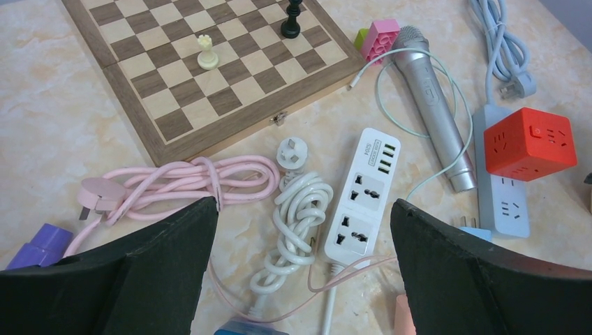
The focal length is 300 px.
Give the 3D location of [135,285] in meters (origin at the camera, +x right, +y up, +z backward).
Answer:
(-0.044, -0.031, -0.079)

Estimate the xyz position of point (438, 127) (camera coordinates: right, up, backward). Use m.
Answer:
(0.171, 0.050, -0.376)

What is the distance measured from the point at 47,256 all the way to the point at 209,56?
0.255 m

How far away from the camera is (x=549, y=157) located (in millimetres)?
308

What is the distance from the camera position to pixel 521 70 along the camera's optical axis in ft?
1.433

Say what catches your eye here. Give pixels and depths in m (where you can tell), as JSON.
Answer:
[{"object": "white plug", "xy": [290, 152], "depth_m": 0.313}, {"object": "chessboard", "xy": [174, 84], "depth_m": 0.344}, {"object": "coiled white cord", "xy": [297, 230]}, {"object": "white power strip", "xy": [364, 202], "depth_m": 0.321}]

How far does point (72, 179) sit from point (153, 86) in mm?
130

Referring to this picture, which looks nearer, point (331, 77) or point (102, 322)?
point (102, 322)

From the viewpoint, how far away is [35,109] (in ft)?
1.099

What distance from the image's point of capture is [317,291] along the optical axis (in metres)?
0.286

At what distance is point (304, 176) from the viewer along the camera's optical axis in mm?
305

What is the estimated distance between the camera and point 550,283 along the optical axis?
2.05 inches

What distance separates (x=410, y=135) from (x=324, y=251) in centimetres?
20.0

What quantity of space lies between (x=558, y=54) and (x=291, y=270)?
1.865 feet

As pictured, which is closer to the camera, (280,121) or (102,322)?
(102,322)

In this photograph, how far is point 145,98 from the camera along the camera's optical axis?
1.089ft

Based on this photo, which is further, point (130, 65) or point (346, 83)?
point (346, 83)

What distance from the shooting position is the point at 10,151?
1.034 feet
